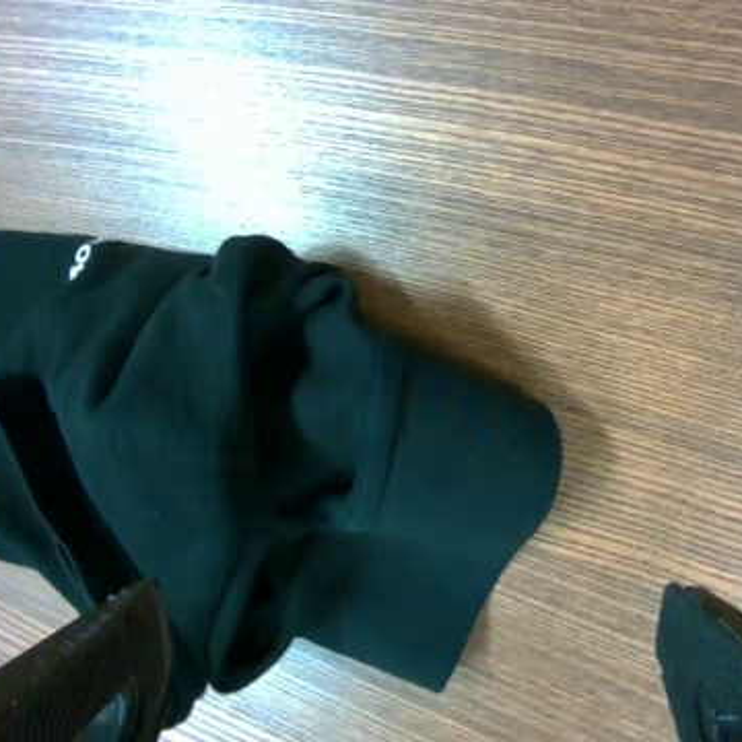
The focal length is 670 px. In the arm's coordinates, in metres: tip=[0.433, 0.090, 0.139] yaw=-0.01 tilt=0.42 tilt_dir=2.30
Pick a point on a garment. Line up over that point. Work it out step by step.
Garment: pixel (143, 411)
Where the gripper would land: (544, 430)
Offset right in the picture: about -0.123 m
Offset up in the picture: about 0.007 m
Picture right, in the arm's axes = (cos(yaw), sin(yaw)) = (cos(-0.01), sin(-0.01)) = (1.000, -0.010)
Picture up, in the arm's axes = (-sin(yaw), cos(yaw)) = (0.010, 1.000)
Move = offset right * picture right + offset up * picture up = -0.123 * (1.000, -0.010) + 0.007 * (0.010, 1.000) = (-0.123, 0.008) m
Goal = tip + move = (0.433, 0.090) + (-0.123, 0.008) = (0.310, 0.098) m
Length of the move = sqrt((-0.123)^2 + 0.008^2) = 0.123 m
Lined up before moving (within 0.02 m)? 0.123 >= 0.02, so no
